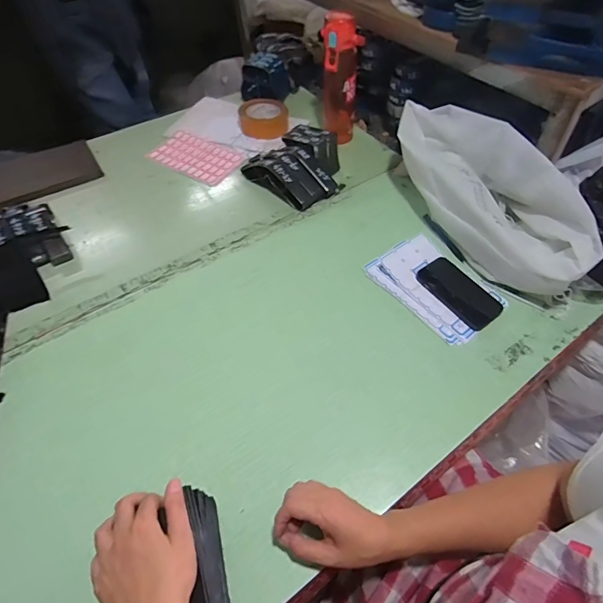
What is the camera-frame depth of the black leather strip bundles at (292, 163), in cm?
87.6
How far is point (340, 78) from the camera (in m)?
0.879
